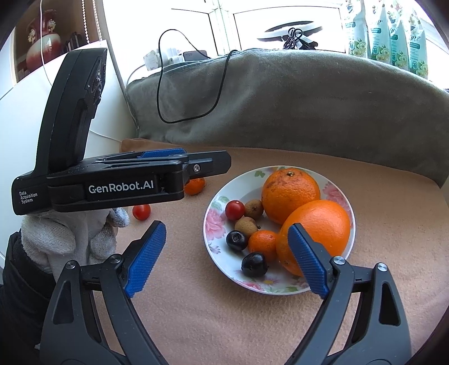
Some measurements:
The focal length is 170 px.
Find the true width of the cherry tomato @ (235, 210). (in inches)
Roughly 1.0in.
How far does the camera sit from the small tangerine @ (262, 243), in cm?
Roughly 15.6cm.
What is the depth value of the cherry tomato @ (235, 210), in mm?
Roughly 201mm.
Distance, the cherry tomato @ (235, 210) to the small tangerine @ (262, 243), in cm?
Roughly 5.7cm.
